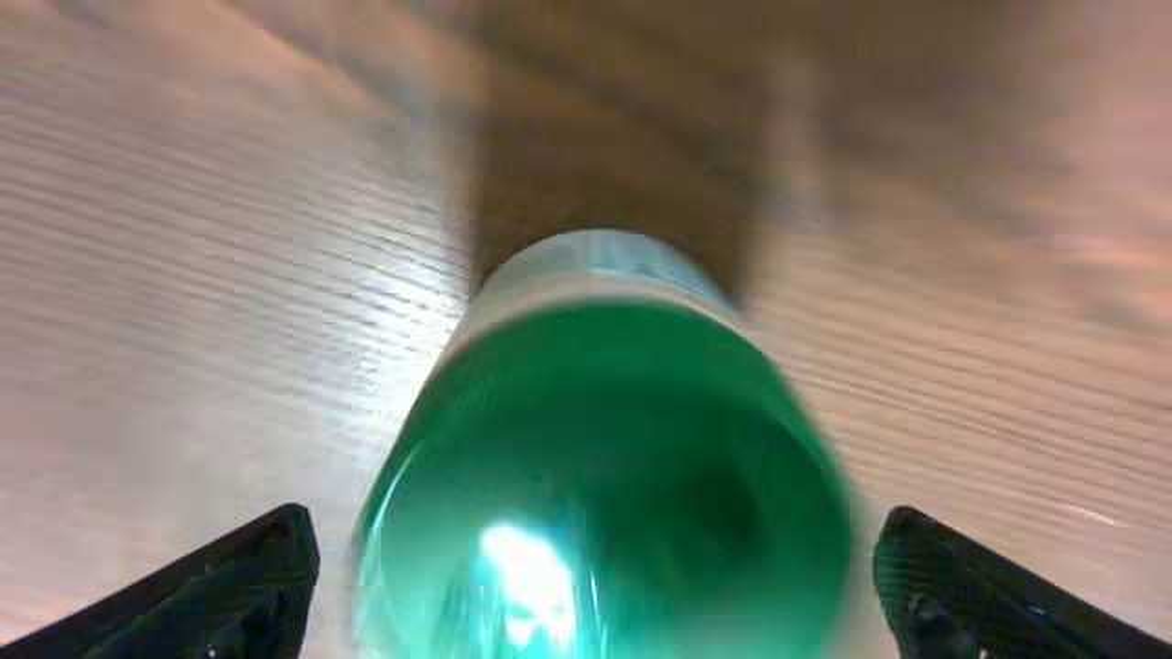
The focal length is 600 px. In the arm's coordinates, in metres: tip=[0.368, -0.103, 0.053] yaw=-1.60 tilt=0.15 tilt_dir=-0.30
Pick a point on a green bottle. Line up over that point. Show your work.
Green bottle: pixel (608, 511)
Where the gripper would land: (584, 539)
Offset right in the picture ~ 0.002 m
Offset up in the picture ~ 0.019 m
Picture right, in the arm's axes = (cos(yaw), sin(yaw)) = (cos(-1.60), sin(-1.60)) = (-0.029, -1.000)
Picture up, in the arm's axes = (-sin(yaw), cos(yaw)) = (1.000, -0.029)
Move = offset right * picture right + offset up * picture up = 0.002 * (-0.029, -1.000) + 0.019 * (1.000, -0.029) = (0.019, -0.003) m
New position = tip + move = (0.368, -0.103) + (0.019, -0.003) = (0.387, -0.106) m
Distance to move = sqrt(0.019**2 + (-0.003)**2) = 0.019 m
Lined up before the move (within 0.02 m)? 0.019 < 0.02, so yes
